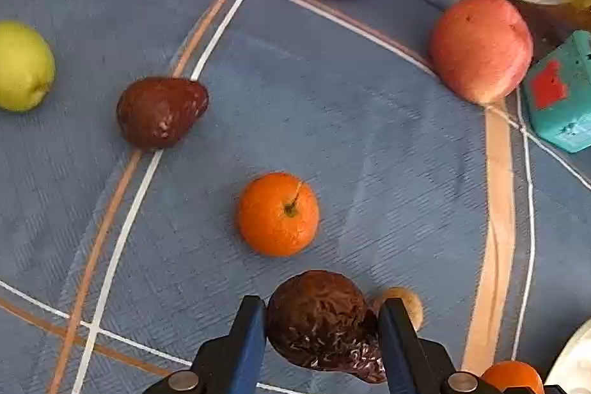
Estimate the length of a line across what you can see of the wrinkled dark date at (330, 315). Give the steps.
Actual span ≈ 3.4 cm
Opposite edges: (319, 371), (340, 274)
Apparent span = √((340 - 319)² + (371 - 274)²) = 99 px
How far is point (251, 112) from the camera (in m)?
0.198
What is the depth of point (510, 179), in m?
0.257
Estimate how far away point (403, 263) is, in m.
0.205
